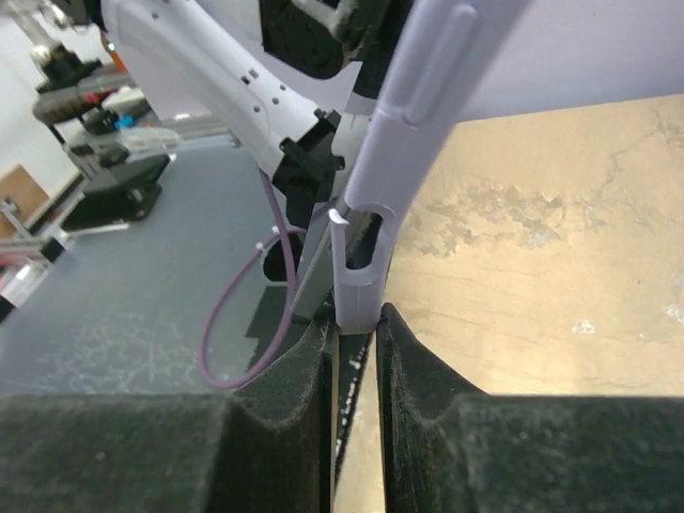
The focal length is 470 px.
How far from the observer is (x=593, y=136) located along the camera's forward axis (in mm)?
524

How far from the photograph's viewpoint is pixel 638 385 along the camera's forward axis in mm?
320

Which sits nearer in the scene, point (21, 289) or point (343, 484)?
point (343, 484)

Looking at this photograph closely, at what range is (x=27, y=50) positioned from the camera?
2637 millimetres

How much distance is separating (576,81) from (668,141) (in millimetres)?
149

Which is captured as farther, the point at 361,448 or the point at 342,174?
the point at 342,174

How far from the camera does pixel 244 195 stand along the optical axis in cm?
65.7

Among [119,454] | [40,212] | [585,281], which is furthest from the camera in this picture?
[40,212]

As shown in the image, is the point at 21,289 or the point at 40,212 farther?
the point at 40,212

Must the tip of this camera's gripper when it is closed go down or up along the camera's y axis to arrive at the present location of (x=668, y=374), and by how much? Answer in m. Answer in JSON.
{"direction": "down", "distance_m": 0.067}

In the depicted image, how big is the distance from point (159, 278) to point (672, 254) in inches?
21.63

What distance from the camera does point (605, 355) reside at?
344mm

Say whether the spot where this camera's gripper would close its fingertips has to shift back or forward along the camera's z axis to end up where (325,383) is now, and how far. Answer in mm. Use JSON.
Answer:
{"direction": "back", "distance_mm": 61}

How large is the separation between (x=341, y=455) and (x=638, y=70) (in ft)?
1.83

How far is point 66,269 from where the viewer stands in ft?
2.20

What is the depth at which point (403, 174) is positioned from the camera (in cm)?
8.2

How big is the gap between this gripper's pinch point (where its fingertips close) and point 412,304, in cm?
29.8

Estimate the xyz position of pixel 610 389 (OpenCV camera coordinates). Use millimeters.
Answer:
(196, 97, 325)

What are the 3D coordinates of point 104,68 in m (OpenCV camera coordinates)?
(-0.745, -0.588, 1.493)

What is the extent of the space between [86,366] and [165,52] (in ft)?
1.11

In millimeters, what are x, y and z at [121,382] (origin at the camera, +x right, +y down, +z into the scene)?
(-225, 128, 481)

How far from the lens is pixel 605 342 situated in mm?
350

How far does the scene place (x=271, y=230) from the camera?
0.58 metres

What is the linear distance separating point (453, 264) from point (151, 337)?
0.33m

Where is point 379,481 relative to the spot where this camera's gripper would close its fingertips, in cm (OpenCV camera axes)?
(2.2, 14.7, 18.5)

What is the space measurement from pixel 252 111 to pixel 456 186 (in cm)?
25.8

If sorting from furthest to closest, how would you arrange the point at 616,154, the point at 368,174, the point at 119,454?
1. the point at 616,154
2. the point at 368,174
3. the point at 119,454
